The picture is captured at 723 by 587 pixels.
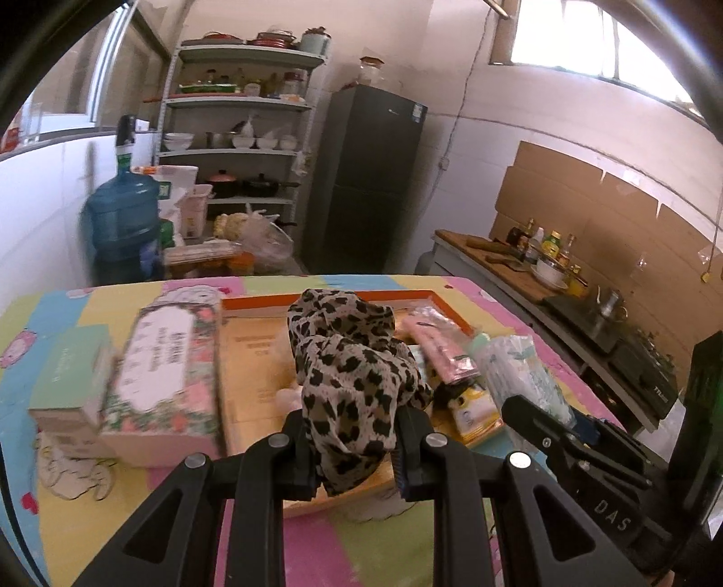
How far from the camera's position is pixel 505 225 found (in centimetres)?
136.8

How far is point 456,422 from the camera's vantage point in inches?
9.64

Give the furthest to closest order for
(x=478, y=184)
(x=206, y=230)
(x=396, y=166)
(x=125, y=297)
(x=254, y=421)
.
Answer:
(x=396, y=166), (x=478, y=184), (x=206, y=230), (x=125, y=297), (x=254, y=421)

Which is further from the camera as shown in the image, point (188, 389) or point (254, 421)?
point (254, 421)

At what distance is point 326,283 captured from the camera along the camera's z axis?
0.43 metres

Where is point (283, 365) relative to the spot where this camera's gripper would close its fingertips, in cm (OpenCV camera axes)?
(-7.3, 1.4, 13.0)

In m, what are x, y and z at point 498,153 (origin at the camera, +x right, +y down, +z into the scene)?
(0.847, -0.988, 1.320)

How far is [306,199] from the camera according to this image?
2009 mm

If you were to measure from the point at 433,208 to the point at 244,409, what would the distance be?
1.98 metres

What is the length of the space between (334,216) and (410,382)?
5.965ft

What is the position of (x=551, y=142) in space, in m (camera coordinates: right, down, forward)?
(1.035, -0.935, 1.003)

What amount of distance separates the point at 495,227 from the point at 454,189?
43.9 cm

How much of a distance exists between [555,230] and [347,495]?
1486 mm

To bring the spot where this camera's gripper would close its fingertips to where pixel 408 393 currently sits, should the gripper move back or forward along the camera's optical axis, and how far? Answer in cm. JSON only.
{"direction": "back", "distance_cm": 3.2}

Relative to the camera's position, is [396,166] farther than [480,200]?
Yes

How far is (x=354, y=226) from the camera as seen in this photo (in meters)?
1.87

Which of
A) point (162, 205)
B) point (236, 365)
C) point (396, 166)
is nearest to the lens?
point (236, 365)

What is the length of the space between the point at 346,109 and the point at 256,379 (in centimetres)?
179.4

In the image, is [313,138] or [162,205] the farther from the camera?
[313,138]

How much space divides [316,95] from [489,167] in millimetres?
1202

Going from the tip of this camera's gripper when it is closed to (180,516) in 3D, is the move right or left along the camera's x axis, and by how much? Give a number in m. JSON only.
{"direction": "left", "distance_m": 0.042}

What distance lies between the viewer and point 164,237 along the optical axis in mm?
888

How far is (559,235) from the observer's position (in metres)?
1.07

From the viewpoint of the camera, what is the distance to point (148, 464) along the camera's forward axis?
133 millimetres

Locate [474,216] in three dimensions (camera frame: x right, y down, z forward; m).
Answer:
(0.734, -0.632, 1.580)

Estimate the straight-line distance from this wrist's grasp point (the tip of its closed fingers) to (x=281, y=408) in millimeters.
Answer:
100

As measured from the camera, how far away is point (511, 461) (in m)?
0.06
